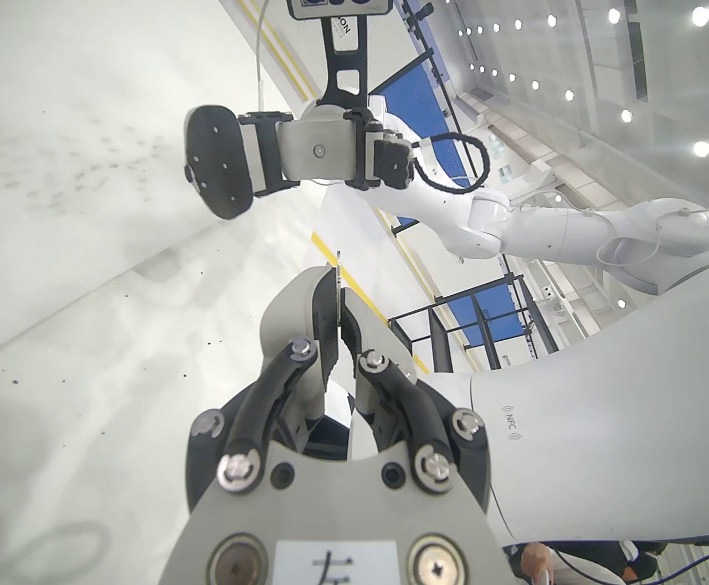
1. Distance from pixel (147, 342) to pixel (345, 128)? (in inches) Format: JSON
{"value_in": 8.3}
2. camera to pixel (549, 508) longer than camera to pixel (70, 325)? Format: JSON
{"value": true}
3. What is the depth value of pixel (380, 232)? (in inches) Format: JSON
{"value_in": 138.7}
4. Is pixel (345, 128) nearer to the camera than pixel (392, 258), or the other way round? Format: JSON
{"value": "pixel (345, 128)"}
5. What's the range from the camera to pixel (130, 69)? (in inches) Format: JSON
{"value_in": 9.4}
